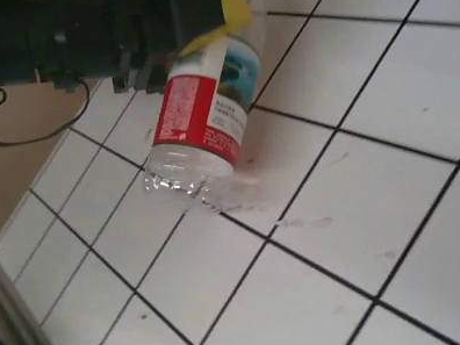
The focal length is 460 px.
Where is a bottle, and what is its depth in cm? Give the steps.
Pixel: (210, 87)
Opposite edges: (170, 70), (254, 92)
Size in pixels = √((254 − 170)² + (92 − 70)²) = 87 px
Physical size ≈ 6.5 cm
Depth = focal length × physical size / size in pixels = 460 × 6.5 / 87 = 34.4 cm
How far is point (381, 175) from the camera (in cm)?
31.3
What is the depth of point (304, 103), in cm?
38.2
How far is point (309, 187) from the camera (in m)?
0.346
